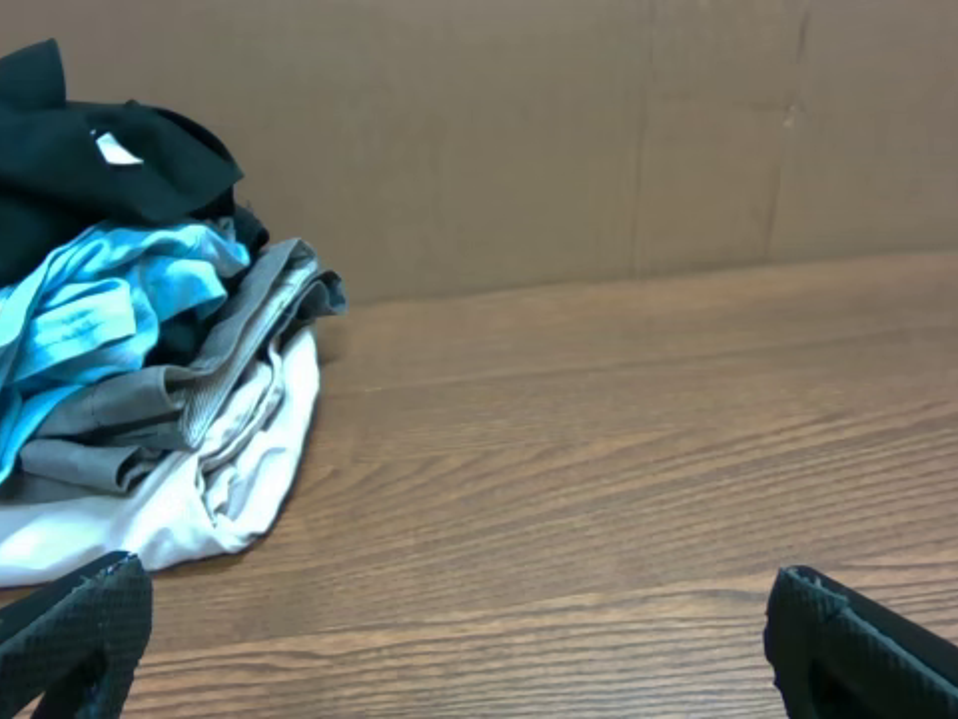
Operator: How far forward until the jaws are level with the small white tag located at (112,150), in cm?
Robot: 28.0
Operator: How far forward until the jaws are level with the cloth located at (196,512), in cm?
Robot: 18.8
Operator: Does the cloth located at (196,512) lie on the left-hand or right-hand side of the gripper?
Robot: left
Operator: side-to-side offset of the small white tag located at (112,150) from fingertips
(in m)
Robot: left 0.184
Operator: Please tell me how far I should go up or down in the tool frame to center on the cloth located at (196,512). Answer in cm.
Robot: down 14.0
